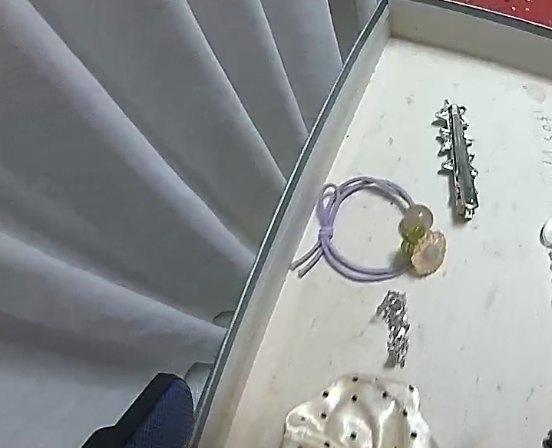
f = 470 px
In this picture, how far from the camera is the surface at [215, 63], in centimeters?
37.8 cm
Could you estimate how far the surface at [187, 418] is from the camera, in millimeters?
111 mm
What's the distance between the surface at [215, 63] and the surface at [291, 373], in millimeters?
270 mm
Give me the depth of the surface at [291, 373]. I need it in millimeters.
206 mm
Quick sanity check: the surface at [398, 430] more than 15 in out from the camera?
No
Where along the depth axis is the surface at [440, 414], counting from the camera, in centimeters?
18.1 cm
